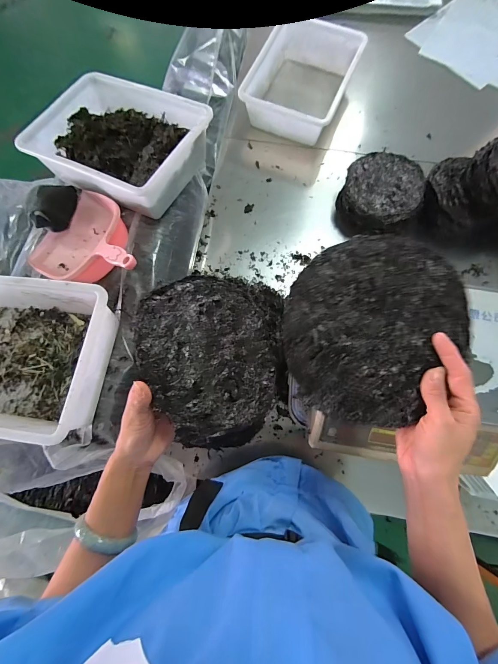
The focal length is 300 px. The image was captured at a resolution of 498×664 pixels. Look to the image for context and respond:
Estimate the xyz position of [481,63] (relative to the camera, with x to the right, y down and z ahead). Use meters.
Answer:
(0.764, -0.885, 0.993)

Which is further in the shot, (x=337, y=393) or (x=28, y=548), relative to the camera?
(x=28, y=548)

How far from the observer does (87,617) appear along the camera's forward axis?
8.92 inches

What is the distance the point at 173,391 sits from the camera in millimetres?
344

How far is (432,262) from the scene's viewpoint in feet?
1.064

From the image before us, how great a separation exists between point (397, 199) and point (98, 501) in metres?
0.893

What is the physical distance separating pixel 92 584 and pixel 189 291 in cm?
30.5

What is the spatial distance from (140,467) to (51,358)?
0.388 metres

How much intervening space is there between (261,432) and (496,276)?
76.4 cm

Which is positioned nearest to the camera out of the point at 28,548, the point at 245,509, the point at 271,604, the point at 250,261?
the point at 271,604

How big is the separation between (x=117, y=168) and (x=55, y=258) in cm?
25.1

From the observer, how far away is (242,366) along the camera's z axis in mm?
408

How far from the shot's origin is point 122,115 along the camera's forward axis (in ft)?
2.482

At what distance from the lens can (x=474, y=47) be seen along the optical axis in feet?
3.323

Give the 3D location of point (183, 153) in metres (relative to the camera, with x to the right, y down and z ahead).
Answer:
(-0.141, -0.386, 0.652)

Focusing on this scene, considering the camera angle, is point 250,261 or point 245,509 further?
point 250,261

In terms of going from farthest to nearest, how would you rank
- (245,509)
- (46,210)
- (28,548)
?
(46,210)
(28,548)
(245,509)

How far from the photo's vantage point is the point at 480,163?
750 millimetres

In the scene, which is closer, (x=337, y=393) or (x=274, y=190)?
(x=337, y=393)

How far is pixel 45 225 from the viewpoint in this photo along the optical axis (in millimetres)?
668

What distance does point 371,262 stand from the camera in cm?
33.0

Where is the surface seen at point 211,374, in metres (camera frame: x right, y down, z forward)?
(-0.047, 0.053, 0.376)
